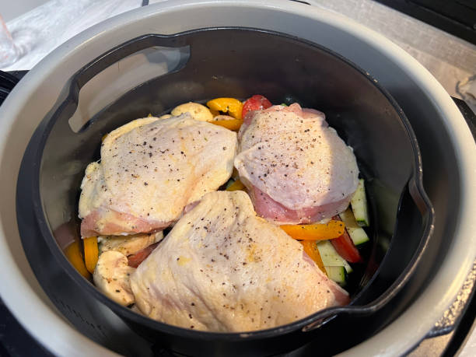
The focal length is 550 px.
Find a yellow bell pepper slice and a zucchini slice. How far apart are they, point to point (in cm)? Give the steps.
Yellow bell pepper slice: pixel (315, 230), depth ~ 37.7 cm
Zucchini slice: pixel (360, 205), depth ~ 39.8 cm
Difference in the image plane ~ 3.9 cm
Depth difference = 39.8 - 37.7 = 2.1 cm
Distance = sqrt(difference in the image plane**2 + depth difference**2) = sqrt(3.9**2 + 2.1**2) = 4.4 cm
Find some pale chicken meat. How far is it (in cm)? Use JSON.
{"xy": [230, 272], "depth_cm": 33.2}
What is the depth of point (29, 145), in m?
0.38
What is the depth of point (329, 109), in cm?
43.2
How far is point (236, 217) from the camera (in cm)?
35.7
